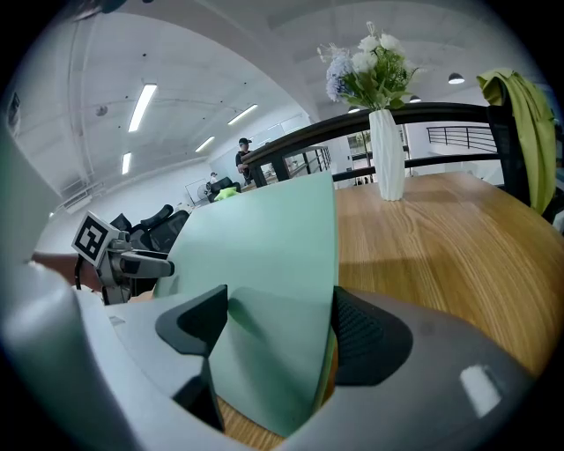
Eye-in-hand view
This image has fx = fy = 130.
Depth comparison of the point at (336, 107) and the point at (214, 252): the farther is the point at (336, 107).
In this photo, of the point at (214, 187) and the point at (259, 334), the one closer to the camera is the point at (259, 334).
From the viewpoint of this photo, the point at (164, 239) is 38.2 inches away.
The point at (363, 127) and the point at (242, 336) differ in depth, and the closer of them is the point at (242, 336).
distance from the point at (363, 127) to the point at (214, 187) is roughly 79.2 inches
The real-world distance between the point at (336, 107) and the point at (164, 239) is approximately 282.2 inches.
